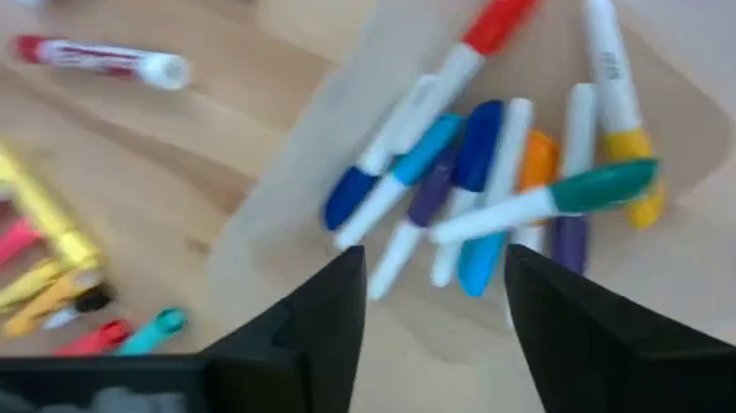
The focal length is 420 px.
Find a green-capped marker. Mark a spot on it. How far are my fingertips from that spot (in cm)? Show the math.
Where the fingertips would meet: at (443, 268), depth: about 10.9 cm
Green-capped marker: at (608, 186), depth: about 14.3 cm
Ahead = object depth - fingertip depth = 14.3 - 10.9 = 3.4 cm
Right of the fingertips: about 6.1 cm
Down from the fingertips: about -2.3 cm
Distance = sqrt(ahead^2 + right^2 + down^2) = sqrt(3.4^2 + 6.1^2 + (-2.3)^2) = 7.4 cm
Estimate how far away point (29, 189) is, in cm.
28.2
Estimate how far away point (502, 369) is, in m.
0.202
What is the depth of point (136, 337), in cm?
27.8
